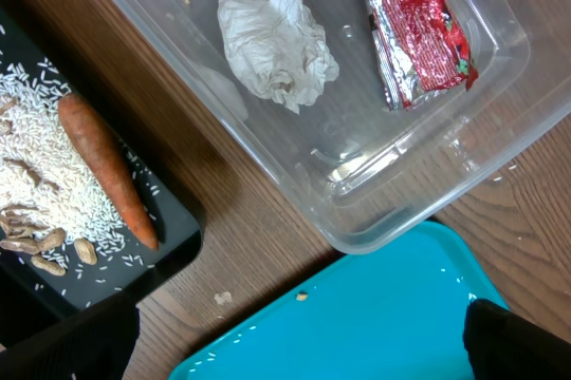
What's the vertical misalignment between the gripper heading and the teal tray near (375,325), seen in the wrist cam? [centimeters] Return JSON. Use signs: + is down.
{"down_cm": 17.2}
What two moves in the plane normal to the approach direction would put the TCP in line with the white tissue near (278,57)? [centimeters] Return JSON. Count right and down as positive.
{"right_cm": -1.5, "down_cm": -5.4}
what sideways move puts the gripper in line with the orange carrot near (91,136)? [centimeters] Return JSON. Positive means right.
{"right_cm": -14.5}
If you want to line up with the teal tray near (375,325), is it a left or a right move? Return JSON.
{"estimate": "right"}
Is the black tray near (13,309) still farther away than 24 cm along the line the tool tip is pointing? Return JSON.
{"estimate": false}
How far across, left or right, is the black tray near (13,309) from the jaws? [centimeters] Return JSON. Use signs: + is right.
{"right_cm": -23.6}
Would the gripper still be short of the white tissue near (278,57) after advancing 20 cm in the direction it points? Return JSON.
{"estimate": false}
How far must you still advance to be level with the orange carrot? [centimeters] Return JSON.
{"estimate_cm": 15.5}
